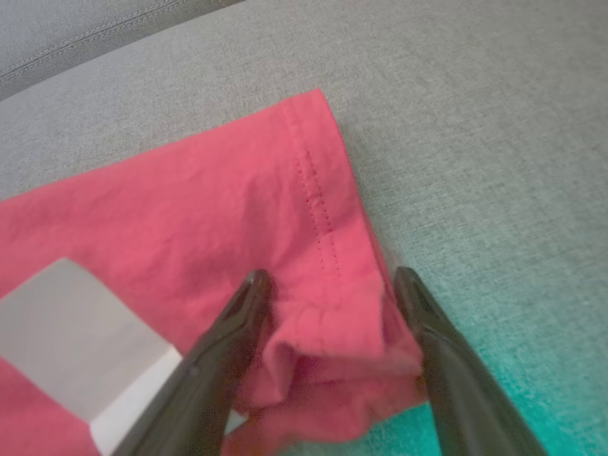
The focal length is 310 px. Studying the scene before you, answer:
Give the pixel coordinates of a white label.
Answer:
(66,329)

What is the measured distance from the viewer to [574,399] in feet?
0.236

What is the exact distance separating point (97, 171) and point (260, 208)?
0.073 m

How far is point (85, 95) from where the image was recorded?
0.205m

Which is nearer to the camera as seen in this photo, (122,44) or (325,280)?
(325,280)

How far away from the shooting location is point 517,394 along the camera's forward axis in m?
0.076

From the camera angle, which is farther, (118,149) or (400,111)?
(118,149)

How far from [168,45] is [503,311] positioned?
0.250m

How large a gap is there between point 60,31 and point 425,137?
0.461m

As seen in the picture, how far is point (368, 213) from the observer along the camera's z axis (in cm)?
11.2

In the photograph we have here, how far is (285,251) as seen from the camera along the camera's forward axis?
0.342ft

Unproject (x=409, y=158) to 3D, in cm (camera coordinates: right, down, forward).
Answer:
(4.1, -2.7, 12.1)

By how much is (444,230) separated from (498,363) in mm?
44

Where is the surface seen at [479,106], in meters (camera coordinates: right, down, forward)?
(0.073, -0.051, 0.128)

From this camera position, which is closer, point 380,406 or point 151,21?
point 380,406

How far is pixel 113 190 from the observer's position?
0.122m

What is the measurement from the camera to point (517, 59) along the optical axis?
139 millimetres

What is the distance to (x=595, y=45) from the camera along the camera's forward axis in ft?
0.448
